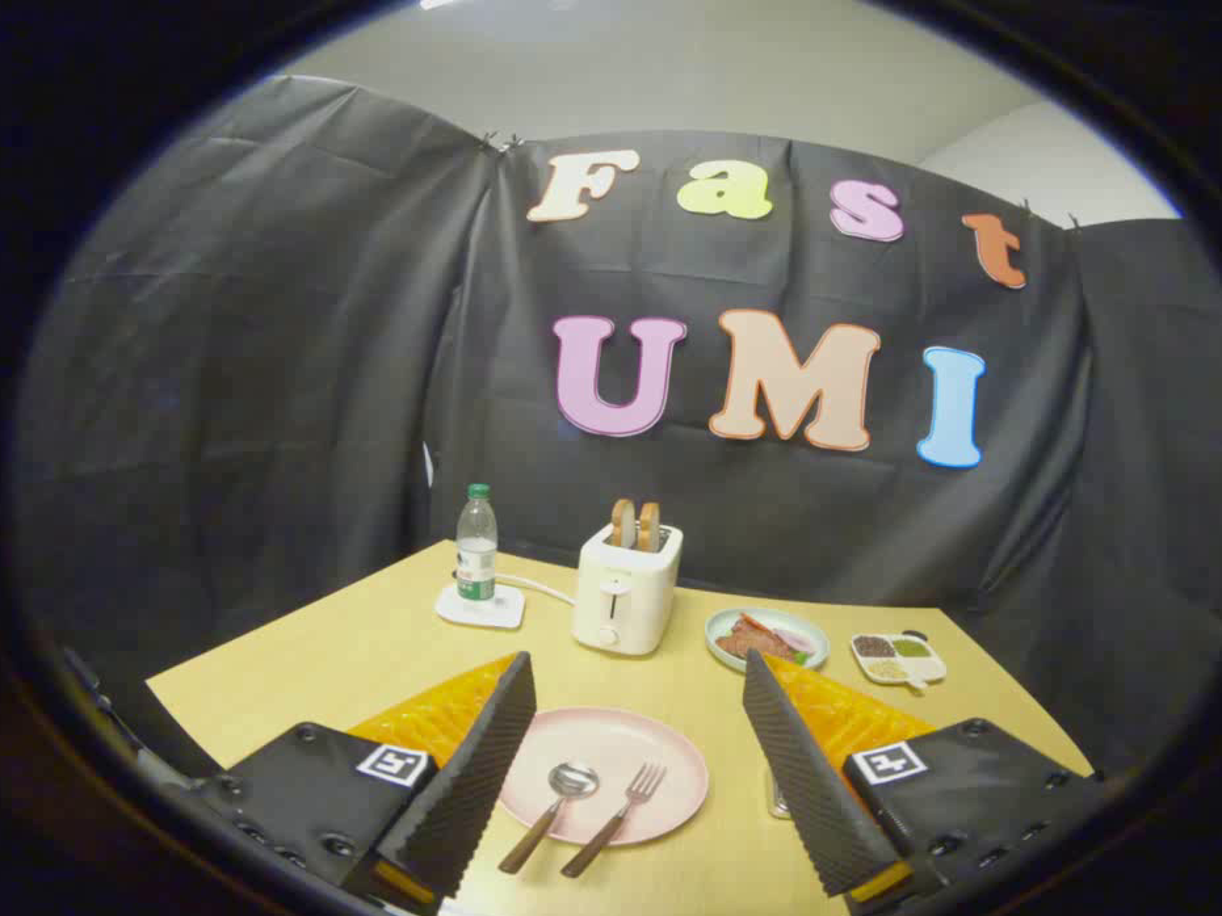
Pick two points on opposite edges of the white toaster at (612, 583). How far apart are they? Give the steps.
Actual size ≈ 12.8 cm
Endpoints: (578, 578), (673, 594)
Apparent size = √((673 - 578)² + (594 - 578)²) = 96 px
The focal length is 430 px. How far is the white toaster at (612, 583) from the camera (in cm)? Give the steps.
Distance = focal length × actual size / apparent size = 430 × 12.8 / 96 = 57.3 cm
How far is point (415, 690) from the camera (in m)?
0.399
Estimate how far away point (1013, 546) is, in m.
0.782
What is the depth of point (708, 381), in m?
0.908
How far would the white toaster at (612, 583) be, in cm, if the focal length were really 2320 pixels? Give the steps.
Distance = focal length × actual size / apparent size = 2320 × 12.8 / 96 = 309.3 cm
